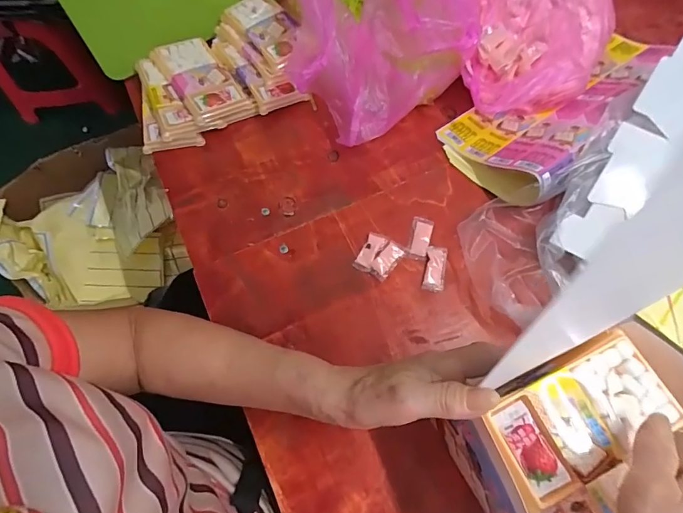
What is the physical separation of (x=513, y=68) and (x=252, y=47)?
36.1 centimetres

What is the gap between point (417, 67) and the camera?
20.51 inches

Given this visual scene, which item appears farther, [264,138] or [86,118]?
[86,118]

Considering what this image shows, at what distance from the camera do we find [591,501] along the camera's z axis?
1.080 feet

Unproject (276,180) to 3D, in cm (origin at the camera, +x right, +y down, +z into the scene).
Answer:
(-8.5, -9.9, 53.4)

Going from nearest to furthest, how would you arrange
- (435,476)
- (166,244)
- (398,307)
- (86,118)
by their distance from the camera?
(435,476)
(398,307)
(166,244)
(86,118)

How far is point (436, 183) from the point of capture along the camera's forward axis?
53.7cm

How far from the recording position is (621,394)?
0.297 metres

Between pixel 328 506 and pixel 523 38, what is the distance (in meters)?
0.656

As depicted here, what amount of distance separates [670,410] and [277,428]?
33.3 centimetres

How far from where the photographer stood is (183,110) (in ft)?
1.773

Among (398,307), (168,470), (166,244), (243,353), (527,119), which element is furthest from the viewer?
(166,244)

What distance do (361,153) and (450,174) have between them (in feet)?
0.399

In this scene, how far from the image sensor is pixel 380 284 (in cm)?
47.6

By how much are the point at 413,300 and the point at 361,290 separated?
0.061 meters

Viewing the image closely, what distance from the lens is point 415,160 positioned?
21.77 inches

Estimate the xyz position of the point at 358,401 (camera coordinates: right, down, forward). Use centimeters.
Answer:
(1.2, 9.9, 27.8)

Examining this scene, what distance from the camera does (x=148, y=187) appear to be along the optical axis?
3.184 feet

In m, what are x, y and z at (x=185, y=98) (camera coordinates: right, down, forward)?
(-0.204, -0.206, 0.534)

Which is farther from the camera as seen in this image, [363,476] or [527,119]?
[527,119]

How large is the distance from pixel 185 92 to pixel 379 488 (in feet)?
1.706

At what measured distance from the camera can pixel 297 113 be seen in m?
0.589

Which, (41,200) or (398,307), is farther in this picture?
(41,200)
